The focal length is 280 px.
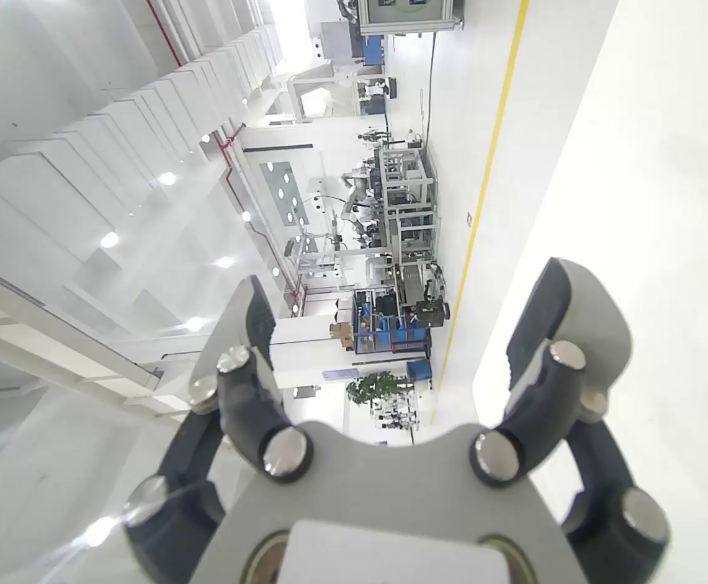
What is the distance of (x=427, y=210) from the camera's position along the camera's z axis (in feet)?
13.47

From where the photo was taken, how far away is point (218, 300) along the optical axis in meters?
6.85

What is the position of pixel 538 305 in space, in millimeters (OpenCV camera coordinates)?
(64, 5, 89)

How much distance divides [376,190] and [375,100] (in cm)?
410.7

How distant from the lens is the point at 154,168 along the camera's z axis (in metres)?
4.44

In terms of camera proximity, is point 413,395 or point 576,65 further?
point 413,395

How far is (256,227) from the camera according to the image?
764.5 cm

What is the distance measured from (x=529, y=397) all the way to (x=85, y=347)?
6.46m

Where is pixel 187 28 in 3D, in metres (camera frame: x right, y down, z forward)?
(-2.866, -4.599, 4.737)

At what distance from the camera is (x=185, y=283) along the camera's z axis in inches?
244.74

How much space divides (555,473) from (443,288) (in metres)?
3.91

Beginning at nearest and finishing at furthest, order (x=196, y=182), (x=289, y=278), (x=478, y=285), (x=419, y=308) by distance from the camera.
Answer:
(x=478, y=285)
(x=419, y=308)
(x=196, y=182)
(x=289, y=278)

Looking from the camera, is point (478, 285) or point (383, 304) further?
point (383, 304)

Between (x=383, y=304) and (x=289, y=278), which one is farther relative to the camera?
(x=289, y=278)

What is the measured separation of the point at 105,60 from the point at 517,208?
19.710 ft

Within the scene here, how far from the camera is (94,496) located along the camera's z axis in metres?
5.00

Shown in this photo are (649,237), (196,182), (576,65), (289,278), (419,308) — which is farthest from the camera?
(289,278)

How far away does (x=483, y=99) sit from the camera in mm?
1957

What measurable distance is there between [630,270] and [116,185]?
17.804ft

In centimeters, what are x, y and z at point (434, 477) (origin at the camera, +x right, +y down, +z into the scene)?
(1.6, 3.6, 5.8)

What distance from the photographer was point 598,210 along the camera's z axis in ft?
0.81

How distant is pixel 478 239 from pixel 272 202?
21.215ft

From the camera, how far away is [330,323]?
5997 millimetres
